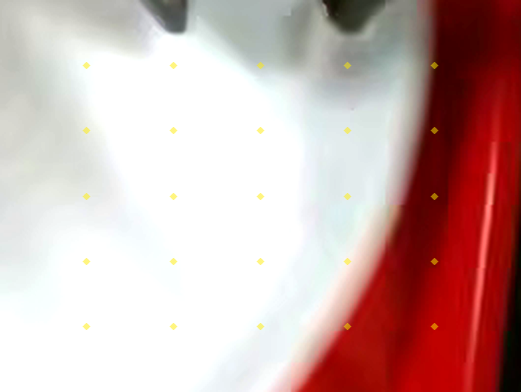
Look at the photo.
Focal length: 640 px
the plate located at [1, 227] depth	4.6 inches
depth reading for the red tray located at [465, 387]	4.1 inches
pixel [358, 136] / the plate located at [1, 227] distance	2.7 inches
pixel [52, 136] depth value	4.7 inches
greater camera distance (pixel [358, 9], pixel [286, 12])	pixel [286, 12]
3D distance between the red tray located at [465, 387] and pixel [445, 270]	0.8 inches
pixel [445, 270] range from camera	4.2 inches
